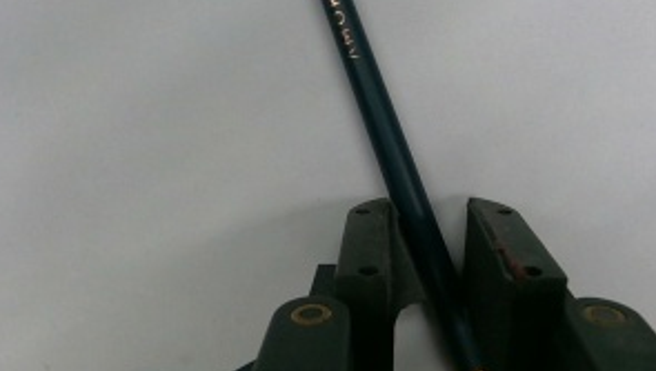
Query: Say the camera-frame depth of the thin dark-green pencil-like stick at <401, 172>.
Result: Maybe 4.0 inches.
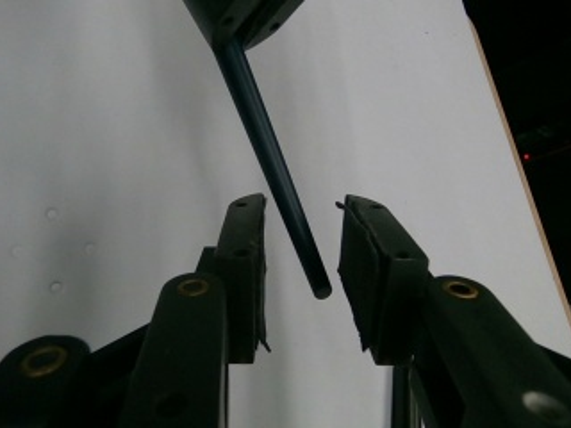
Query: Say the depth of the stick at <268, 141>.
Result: Maybe 3.9 inches.
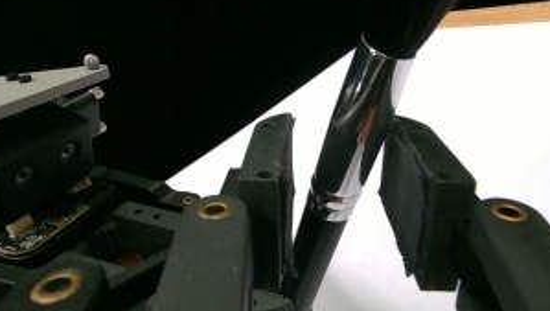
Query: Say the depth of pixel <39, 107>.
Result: Maybe 6.2 inches.
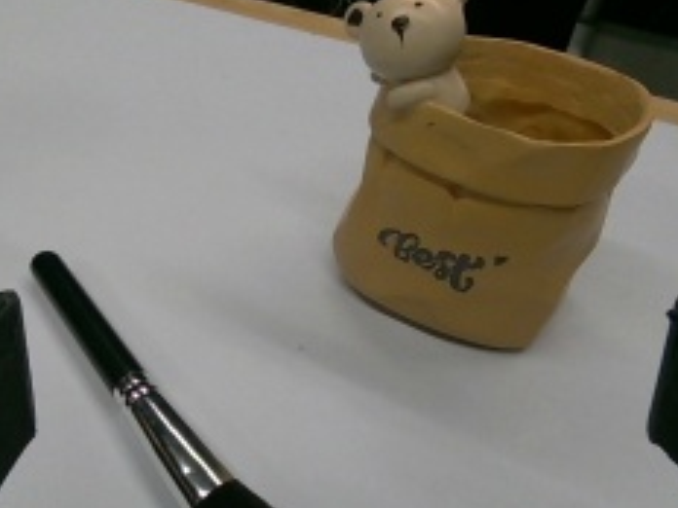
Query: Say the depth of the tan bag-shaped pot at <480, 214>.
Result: Maybe 7.1 inches.
